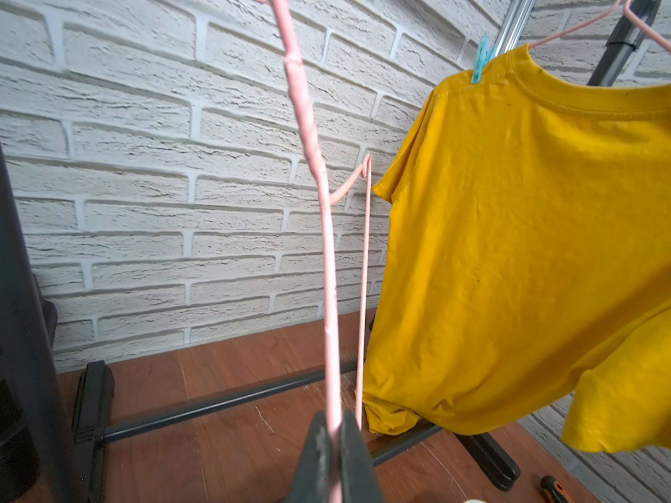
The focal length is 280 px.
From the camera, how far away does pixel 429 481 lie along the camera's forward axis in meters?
0.438

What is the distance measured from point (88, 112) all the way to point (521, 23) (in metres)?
0.791

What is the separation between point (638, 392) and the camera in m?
0.236

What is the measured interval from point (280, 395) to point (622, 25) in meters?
0.686

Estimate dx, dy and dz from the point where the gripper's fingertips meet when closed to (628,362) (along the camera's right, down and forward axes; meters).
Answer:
(0.248, 0.035, 0.143)

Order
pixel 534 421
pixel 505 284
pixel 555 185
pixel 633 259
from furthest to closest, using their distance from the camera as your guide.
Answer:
pixel 534 421, pixel 505 284, pixel 555 185, pixel 633 259

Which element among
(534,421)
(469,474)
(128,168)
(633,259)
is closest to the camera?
(633,259)

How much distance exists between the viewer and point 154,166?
40.7 centimetres

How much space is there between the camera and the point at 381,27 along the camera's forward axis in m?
0.482

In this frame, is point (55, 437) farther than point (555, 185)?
No

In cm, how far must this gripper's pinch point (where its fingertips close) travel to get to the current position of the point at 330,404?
0.5

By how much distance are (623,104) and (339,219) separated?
17.81 inches

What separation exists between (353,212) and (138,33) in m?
0.440

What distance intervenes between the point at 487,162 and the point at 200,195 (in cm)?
43.0

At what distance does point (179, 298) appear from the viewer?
1.686 feet

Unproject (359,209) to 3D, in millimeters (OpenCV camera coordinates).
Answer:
(54, -88, 651)

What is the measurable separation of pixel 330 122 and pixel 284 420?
0.488 m

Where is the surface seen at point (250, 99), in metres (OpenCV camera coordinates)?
(-0.129, -0.215, 0.432)

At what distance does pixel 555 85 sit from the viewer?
32.2 centimetres

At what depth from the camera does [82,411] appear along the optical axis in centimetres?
35.4

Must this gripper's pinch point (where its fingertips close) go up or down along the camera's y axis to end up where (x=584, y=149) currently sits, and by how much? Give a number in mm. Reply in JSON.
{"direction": "up", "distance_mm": 153}

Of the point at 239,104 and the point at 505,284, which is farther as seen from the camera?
the point at 239,104

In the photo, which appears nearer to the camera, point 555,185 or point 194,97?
point 555,185

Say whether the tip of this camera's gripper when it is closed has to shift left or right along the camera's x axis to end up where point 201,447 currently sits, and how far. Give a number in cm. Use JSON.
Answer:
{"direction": "left", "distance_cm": 19.1}

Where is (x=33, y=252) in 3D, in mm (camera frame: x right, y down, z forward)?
(-403, 2, 375)

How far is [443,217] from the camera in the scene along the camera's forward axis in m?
0.435

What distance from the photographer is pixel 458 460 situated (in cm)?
48.1
